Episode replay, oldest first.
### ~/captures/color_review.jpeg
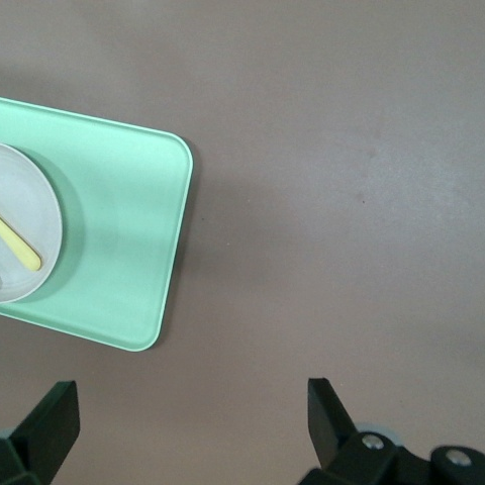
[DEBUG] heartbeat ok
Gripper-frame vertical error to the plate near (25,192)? 3 inches up.
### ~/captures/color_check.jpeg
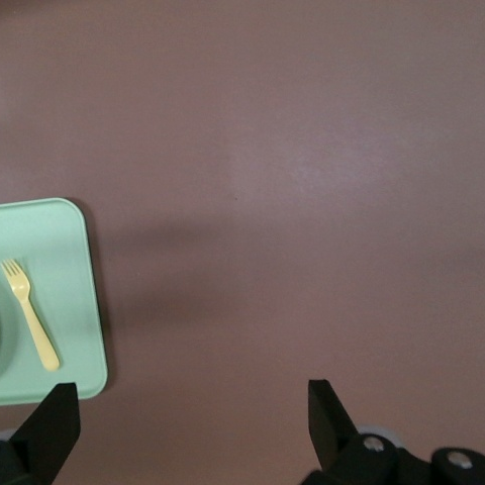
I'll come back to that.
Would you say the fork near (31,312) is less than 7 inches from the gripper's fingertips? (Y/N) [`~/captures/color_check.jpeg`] N.
